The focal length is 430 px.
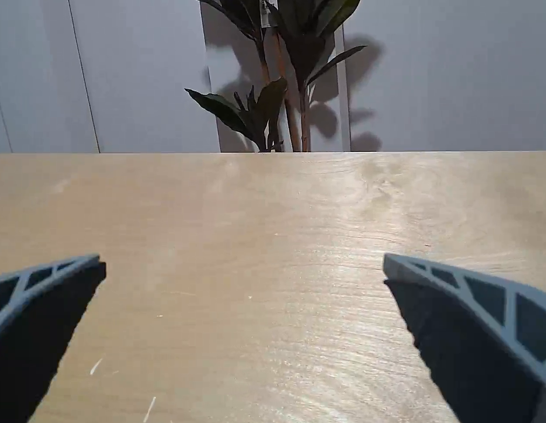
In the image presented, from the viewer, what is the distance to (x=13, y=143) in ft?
6.673

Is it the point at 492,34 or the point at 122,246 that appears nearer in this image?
the point at 122,246

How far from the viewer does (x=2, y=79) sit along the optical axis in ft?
6.155

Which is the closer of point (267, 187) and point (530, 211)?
point (530, 211)

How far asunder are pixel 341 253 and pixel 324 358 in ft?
0.360

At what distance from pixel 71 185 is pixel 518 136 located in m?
1.546

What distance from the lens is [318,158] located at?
1.786ft

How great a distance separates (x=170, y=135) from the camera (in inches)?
76.72

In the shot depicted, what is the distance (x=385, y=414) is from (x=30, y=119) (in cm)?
221.4

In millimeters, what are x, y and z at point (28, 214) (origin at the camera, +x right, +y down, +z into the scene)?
(-289, 10, 479)

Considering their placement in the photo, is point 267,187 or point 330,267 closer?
point 330,267

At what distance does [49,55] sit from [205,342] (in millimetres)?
1958

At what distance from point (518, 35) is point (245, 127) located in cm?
100.8

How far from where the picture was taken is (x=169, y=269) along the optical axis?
0.345 metres

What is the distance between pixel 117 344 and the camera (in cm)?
26.9

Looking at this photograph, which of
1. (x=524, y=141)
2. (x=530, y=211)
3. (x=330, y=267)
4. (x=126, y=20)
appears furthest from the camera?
(x=126, y=20)

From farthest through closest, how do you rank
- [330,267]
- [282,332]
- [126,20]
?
1. [126,20]
2. [330,267]
3. [282,332]

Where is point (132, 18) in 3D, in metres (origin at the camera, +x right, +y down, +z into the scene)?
(-0.631, -0.856, 1.750)

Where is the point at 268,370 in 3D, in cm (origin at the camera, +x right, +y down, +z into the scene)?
(-0.2, 8.8, 24.1)

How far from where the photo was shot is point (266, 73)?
4.555ft

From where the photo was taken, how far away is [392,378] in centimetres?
22.6

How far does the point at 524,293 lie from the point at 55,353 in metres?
0.100

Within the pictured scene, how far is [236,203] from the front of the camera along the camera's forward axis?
0.445 meters
